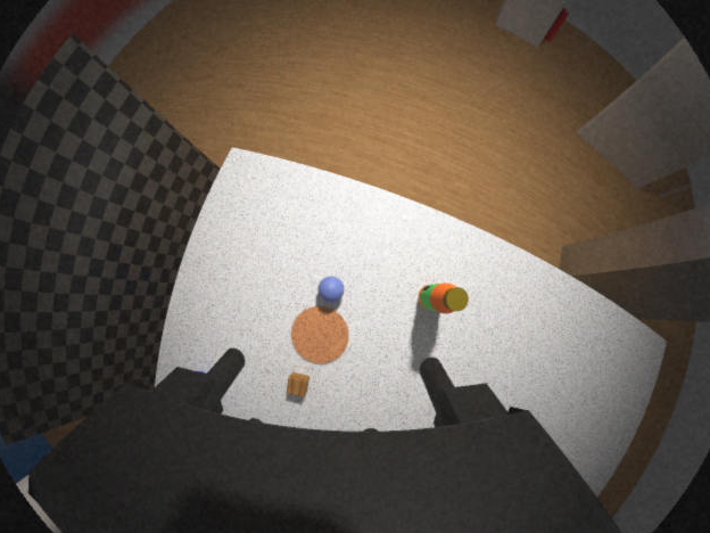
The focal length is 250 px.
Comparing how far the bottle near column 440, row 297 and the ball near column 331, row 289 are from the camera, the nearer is the bottle.
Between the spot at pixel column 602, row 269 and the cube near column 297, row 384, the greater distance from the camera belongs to the spot at pixel column 602, row 269.
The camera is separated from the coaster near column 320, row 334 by 0.41 meters.
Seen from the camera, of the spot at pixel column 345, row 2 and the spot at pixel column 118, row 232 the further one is the spot at pixel column 345, row 2.
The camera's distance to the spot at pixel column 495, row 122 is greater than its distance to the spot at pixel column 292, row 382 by 0.76 meters.
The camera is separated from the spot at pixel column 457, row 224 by 0.43 meters.
